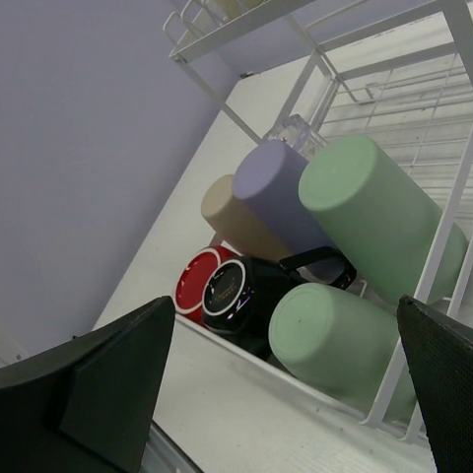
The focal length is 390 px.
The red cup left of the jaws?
yep
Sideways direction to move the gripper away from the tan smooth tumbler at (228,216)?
right
